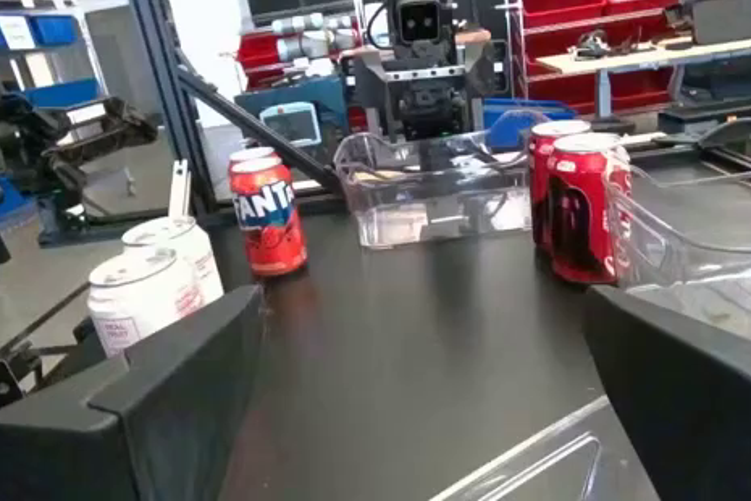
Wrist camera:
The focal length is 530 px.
Input: If this image were shown on a transparent display and viewed from its front, is the soda can near <175, 233> to the right or left of the red Coca-Cola can near <548, 131>?
A) left B) right
Output: A
Input: Shove the red Coca-Cola can near <548, 131> toward the soda can near <175, 233>: does it go left or right in this picture?
A) right B) left
Output: B
